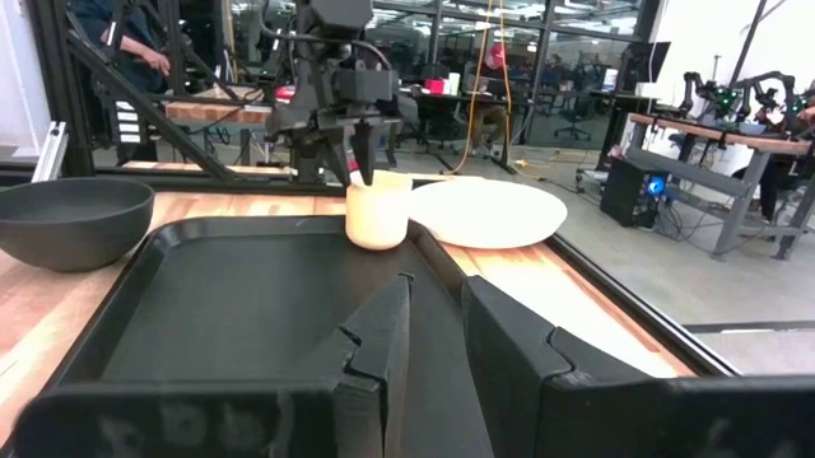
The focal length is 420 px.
**If this photo were rotated a quarter turn clockwise, which part would the tray at <238, 288> end up in, top or bottom?**
top

**If the robot was trying to centre the tray at <238, 288>, did its aim overshoot to the right?**
yes

**Moving sideways, through which edge could the small dark bowl at <55, 241> leave the frame only after the longer trip: left or right?**
right

